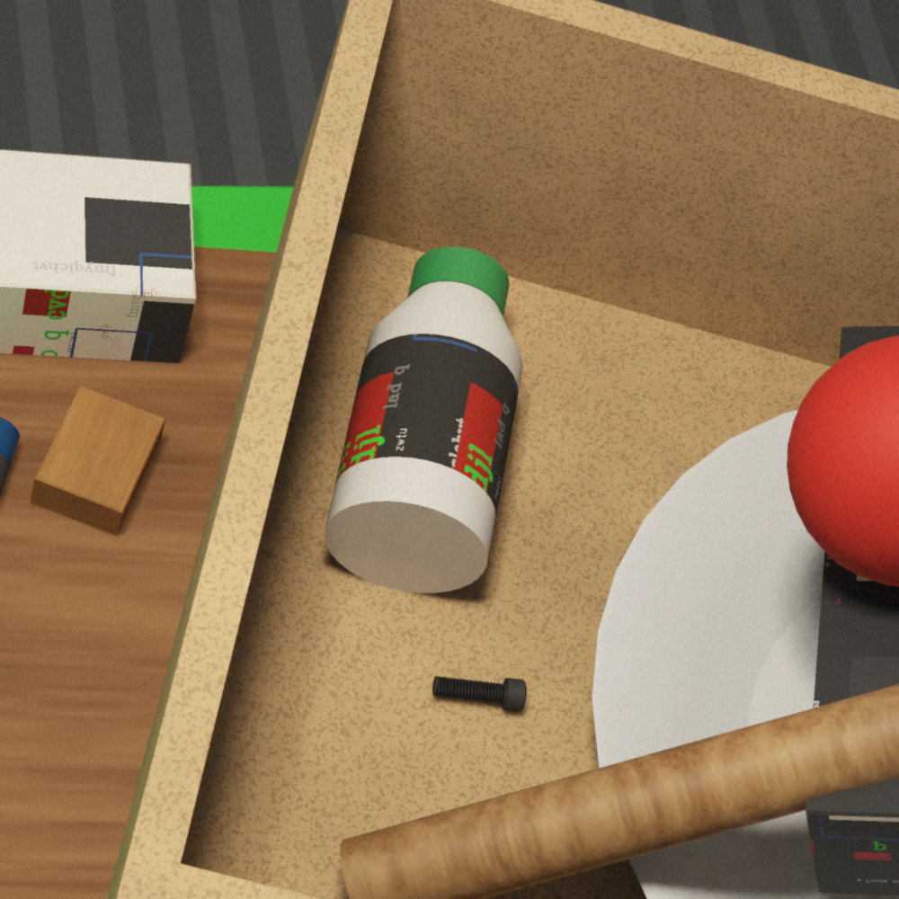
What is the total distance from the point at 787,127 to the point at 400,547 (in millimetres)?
166

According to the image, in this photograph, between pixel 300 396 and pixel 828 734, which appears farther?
pixel 300 396

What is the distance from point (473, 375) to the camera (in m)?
0.722

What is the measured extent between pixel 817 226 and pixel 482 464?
0.135 meters

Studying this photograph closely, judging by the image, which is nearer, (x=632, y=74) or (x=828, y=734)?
(x=828, y=734)

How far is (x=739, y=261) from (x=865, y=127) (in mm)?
73

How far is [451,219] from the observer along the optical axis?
2.578 feet

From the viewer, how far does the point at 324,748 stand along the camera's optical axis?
2.295 feet

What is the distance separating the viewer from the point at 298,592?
72.4 centimetres

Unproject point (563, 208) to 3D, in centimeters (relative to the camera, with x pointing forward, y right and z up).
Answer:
(77.2, 3.5, 7.5)

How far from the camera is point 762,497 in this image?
76.0 cm

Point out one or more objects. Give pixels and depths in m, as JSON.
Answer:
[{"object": "bolt", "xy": [484, 691], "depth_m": 0.713}, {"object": "block", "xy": [97, 460], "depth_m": 0.718}]

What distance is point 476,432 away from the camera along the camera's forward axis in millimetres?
714

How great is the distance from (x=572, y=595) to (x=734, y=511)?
0.056m

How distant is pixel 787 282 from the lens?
0.784m

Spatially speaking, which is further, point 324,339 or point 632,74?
point 324,339

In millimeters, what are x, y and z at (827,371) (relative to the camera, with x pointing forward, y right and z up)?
(662, 100, 21)

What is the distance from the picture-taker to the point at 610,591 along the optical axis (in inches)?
28.36
